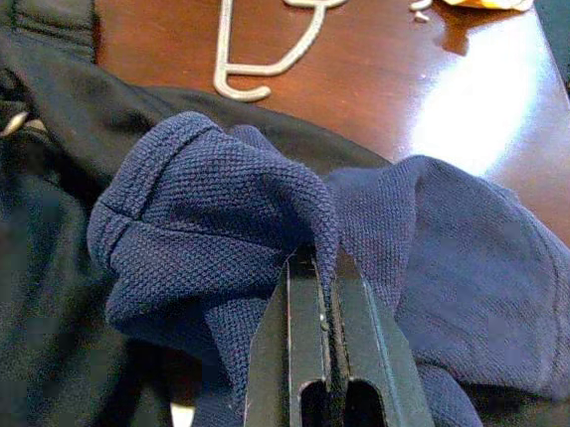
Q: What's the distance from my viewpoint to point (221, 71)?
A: ~28 centimetres.
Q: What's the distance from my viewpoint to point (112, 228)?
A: ~11 centimetres.
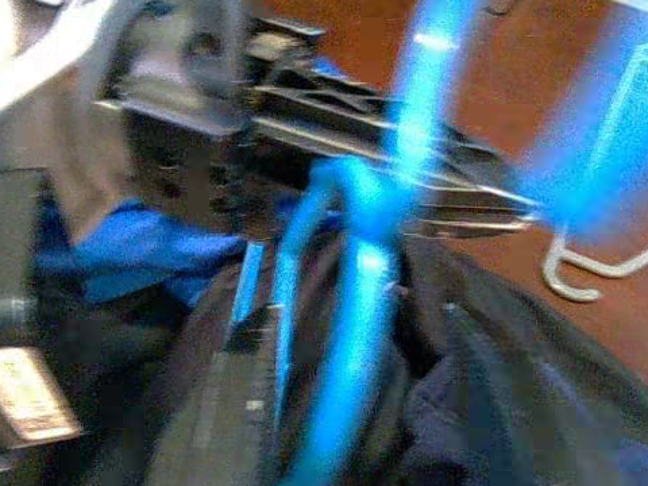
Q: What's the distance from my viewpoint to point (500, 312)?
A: ~33 centimetres.
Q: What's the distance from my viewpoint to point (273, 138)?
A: ~14 centimetres.
